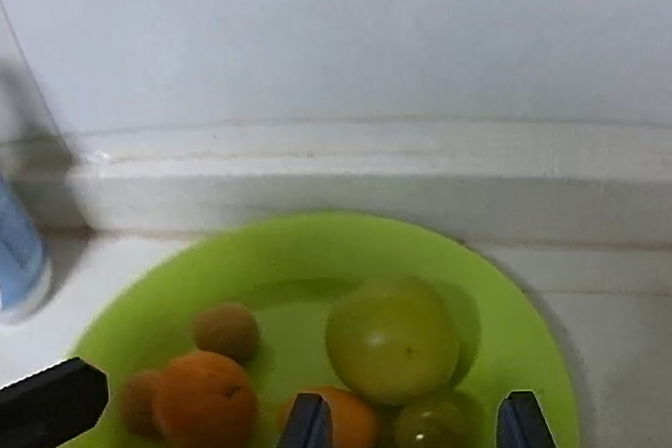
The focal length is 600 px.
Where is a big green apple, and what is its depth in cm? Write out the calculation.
Location: (394, 338)
Opposite edges: (330, 364), (454, 318)
Apparent span = sqrt((454 - 330)**2 + (364 - 318)**2) = 132 px
Physical span ~ 4.8 cm
Distance from the camera = focal length * physical span / apparent span = 600 * 4.8 / 132 = 21.8 cm
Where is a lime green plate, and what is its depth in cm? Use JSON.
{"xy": [532, 358], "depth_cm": 22.4}
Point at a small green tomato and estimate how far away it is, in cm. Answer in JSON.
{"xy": [432, 432], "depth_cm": 19.5}
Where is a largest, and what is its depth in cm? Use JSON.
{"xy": [205, 401], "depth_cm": 20.1}
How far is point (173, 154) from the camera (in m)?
0.295
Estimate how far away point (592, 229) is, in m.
0.280
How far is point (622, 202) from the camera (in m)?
0.266
